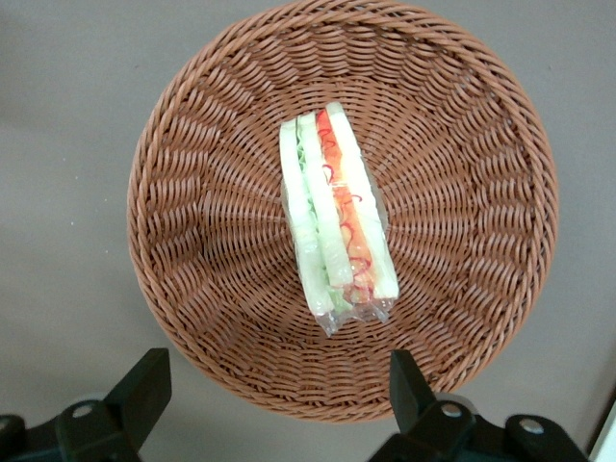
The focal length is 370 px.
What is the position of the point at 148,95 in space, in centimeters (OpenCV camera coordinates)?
(-12.9, -11.2, 29.5)

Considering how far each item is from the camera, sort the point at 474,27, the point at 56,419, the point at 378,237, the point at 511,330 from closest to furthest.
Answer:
1. the point at 56,419
2. the point at 378,237
3. the point at 511,330
4. the point at 474,27

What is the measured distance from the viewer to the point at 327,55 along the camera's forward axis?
0.852 feet

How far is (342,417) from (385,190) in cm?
17.4

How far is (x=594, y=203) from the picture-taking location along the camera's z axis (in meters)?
0.30

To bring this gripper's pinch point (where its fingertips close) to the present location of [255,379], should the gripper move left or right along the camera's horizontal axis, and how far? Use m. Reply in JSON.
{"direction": "left", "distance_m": 0.030}

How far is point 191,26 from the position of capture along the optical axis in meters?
0.29

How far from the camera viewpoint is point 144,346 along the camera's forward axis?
0.33 metres

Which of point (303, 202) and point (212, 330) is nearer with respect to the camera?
point (303, 202)

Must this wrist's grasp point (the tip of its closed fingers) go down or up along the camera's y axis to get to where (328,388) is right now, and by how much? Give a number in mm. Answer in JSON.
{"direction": "down", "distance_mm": 66}

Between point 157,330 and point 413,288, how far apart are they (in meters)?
0.22

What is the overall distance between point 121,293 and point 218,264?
0.305 ft

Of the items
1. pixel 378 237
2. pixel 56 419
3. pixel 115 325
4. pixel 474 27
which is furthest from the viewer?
pixel 115 325

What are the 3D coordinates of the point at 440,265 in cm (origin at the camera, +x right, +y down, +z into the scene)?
(10.4, 2.3, 29.8)

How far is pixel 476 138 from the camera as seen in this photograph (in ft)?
0.89

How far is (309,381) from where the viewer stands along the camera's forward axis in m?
0.29

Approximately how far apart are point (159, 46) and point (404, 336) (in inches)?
11.94

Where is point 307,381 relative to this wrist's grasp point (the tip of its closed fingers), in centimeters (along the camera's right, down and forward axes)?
(1.0, 6.2, 13.0)

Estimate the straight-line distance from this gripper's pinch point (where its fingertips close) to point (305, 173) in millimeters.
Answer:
111

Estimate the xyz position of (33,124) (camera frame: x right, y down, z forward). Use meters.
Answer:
(-0.224, -0.090, 0.300)

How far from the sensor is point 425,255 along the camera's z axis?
29.8 centimetres

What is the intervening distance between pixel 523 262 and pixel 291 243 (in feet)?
0.55

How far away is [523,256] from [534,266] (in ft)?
0.03

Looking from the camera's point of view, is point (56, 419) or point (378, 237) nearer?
point (56, 419)

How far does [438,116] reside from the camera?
28.1cm

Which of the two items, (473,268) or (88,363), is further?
(88,363)

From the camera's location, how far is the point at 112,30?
0.29m
